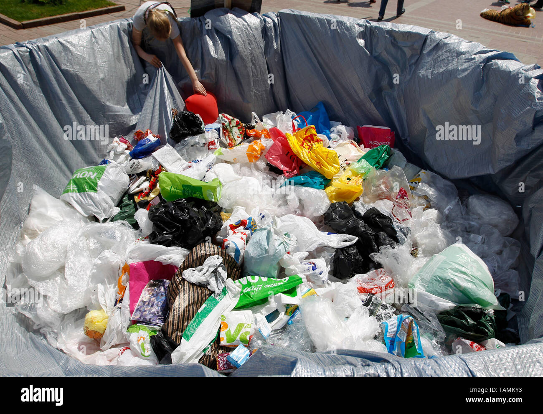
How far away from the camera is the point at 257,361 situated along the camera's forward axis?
4.44 feet

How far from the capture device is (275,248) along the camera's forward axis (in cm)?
219

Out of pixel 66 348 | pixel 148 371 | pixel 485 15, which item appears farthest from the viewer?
pixel 485 15

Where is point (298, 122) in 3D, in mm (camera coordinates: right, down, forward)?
(311, -975, 3607)

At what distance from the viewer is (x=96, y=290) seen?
2.13 m

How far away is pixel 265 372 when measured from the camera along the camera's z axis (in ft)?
4.23

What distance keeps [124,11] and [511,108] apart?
310 inches

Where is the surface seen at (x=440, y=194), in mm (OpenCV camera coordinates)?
(1595, -118, 2939)

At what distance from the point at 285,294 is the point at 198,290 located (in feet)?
1.86

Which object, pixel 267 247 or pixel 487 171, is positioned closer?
pixel 267 247

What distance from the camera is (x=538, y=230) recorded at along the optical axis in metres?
2.30

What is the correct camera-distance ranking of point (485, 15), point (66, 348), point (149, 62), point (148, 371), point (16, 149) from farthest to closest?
point (485, 15)
point (149, 62)
point (16, 149)
point (66, 348)
point (148, 371)

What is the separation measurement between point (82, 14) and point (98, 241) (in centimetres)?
673

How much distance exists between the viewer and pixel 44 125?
2693 mm

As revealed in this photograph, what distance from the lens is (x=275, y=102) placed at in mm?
3949

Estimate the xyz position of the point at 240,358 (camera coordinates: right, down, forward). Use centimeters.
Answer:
(-17, 85, 175)

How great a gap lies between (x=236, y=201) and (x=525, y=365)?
204 cm

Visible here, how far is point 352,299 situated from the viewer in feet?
7.00

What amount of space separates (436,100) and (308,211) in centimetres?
167

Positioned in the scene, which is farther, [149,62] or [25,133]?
[149,62]

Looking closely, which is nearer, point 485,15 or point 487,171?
point 487,171

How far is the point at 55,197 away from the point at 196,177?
1.26 m

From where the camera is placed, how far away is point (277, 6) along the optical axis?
26.0 ft
